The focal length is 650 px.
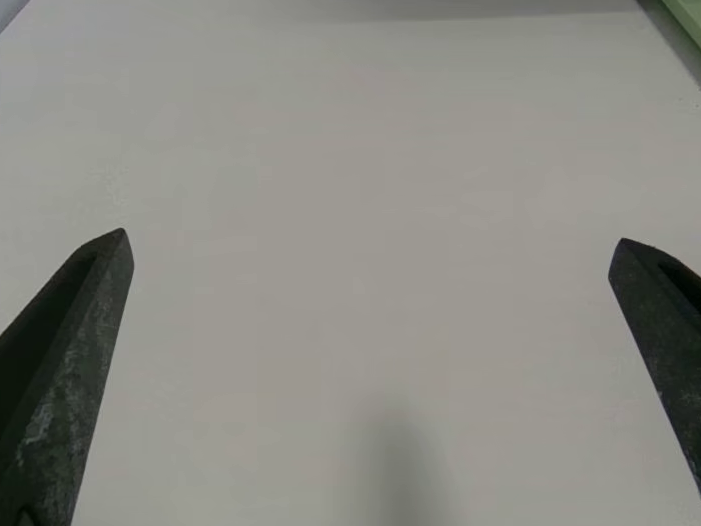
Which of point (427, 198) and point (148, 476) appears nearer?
point (148, 476)

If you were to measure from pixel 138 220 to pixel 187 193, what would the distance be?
0.084 ft

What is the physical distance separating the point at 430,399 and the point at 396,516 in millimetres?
41

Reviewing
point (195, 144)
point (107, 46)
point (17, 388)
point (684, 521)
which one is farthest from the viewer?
point (107, 46)

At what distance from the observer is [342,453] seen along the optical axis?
0.192 m

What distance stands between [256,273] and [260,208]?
4.0 centimetres

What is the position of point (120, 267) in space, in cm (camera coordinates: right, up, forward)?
(-4.0, -0.1, 11.0)

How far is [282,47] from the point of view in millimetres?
390

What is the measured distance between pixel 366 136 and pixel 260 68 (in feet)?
0.317

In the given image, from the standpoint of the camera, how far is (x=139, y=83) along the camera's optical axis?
1.195 ft

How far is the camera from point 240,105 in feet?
1.125

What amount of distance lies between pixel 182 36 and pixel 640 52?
27.3 centimetres

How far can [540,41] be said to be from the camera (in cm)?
38.2

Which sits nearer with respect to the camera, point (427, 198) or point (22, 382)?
point (22, 382)

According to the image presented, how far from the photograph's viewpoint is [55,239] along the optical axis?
0.878ft

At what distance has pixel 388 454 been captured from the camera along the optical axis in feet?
0.626

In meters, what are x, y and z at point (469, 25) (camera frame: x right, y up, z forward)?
(0.073, 0.146, 0.402)

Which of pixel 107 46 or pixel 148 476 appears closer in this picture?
pixel 148 476

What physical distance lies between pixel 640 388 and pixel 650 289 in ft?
0.364

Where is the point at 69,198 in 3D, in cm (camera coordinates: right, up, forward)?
(-12.8, 2.9, 28.7)

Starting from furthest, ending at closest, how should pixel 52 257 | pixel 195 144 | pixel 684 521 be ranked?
pixel 195 144 → pixel 52 257 → pixel 684 521

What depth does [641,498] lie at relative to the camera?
0.180 metres

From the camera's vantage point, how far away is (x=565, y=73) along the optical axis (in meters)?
0.354
